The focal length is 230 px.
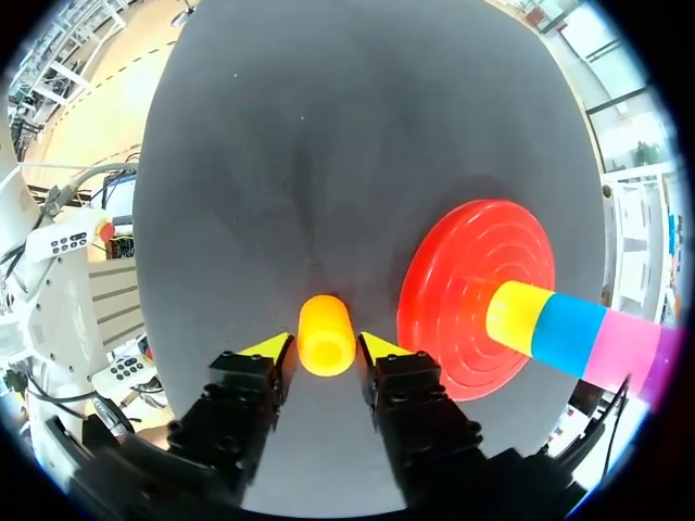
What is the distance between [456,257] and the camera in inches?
5.11

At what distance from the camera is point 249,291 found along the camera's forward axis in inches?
5.75

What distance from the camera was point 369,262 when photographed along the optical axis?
0.150m

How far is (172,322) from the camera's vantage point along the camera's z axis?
0.471ft

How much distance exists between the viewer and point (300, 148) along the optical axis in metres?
0.142

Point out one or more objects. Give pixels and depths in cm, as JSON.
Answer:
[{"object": "tabletop", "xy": [273, 163], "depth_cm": 14.2}, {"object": "orange cylinder", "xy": [327, 335], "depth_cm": 9.7}]

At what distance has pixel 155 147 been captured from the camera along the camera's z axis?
0.133 m

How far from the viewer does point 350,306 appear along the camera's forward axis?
151 millimetres

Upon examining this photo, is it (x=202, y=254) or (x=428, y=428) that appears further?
(x=202, y=254)

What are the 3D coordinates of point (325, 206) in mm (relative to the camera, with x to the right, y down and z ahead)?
(-6, -30, 146)

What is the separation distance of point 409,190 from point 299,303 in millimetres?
108

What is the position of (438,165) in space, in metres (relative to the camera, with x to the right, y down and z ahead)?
(0.077, -0.066, 0.149)

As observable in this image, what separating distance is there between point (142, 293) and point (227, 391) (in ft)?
0.466

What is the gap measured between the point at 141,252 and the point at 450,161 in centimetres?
25.5

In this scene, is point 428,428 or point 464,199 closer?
point 428,428

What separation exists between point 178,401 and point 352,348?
191 mm

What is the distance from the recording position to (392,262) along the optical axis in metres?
0.151
